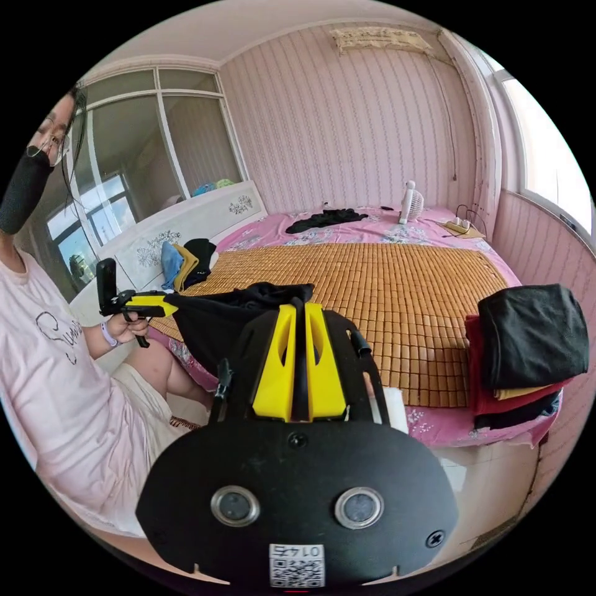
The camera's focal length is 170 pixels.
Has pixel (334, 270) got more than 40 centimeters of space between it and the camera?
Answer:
yes
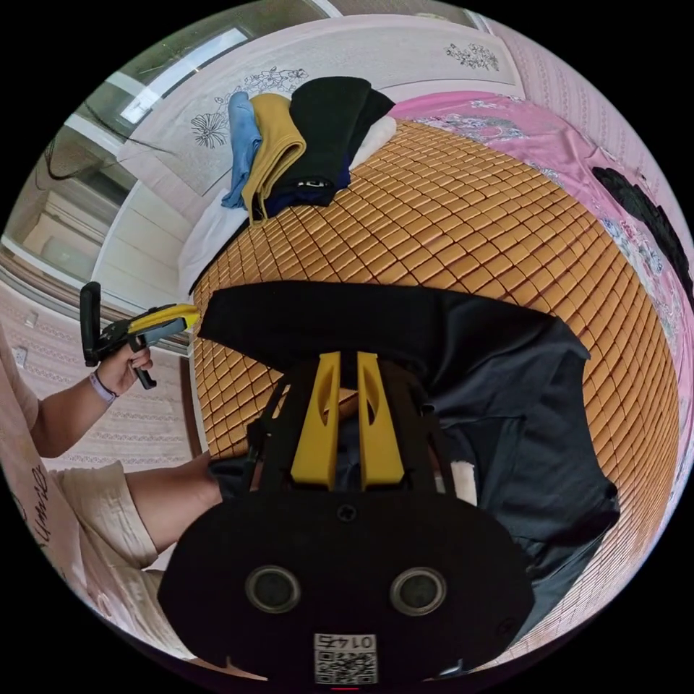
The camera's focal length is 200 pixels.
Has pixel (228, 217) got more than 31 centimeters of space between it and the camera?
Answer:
yes
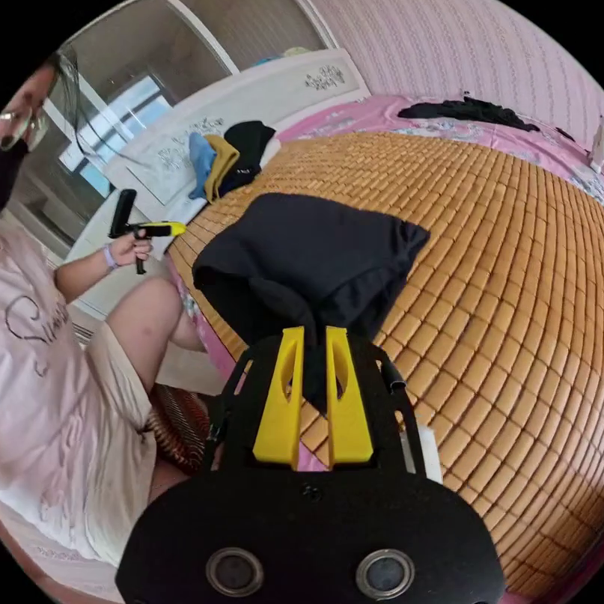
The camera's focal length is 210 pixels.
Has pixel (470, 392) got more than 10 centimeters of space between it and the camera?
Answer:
yes
